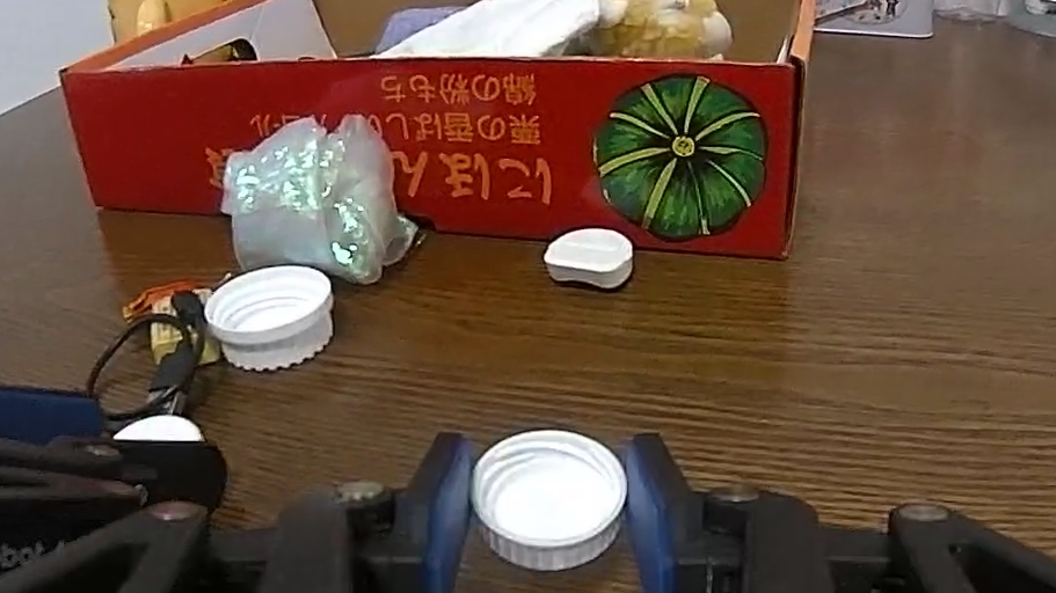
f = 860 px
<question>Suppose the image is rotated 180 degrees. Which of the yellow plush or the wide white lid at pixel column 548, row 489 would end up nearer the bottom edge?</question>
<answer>the yellow plush</answer>
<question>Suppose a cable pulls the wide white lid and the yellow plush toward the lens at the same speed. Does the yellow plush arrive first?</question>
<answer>no</answer>
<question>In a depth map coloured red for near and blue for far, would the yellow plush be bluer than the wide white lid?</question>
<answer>yes</answer>
